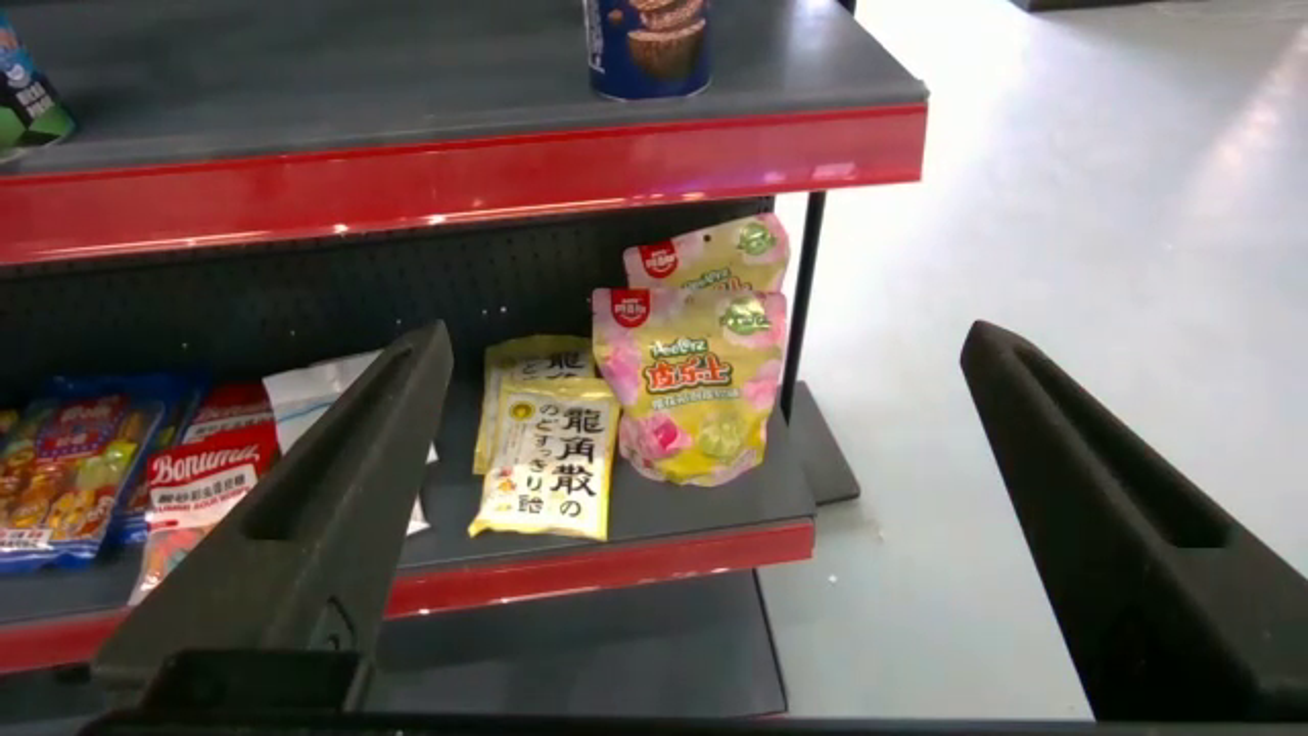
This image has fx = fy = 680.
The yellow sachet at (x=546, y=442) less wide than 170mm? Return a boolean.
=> true
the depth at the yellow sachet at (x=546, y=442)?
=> 0.702m
